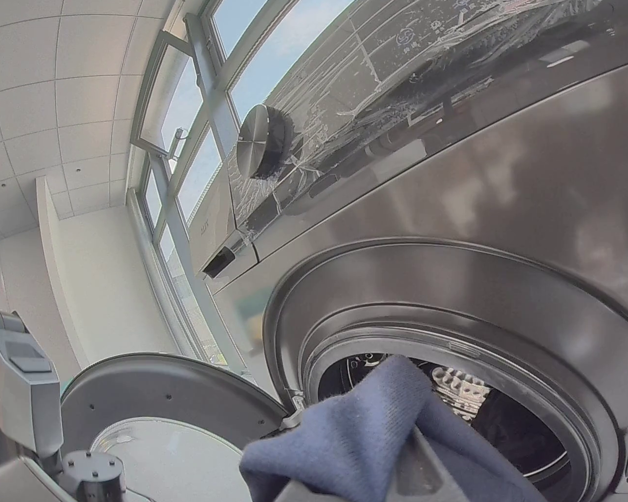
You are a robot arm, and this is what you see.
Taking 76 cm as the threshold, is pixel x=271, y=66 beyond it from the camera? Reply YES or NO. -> YES.
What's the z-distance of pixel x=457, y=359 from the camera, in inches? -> 5.4 in.
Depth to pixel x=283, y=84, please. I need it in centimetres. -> 18.4 cm.
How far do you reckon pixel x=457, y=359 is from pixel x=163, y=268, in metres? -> 3.650 m.
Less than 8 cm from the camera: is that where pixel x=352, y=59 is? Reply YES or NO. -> NO.
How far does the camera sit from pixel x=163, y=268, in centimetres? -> 315.1 cm.
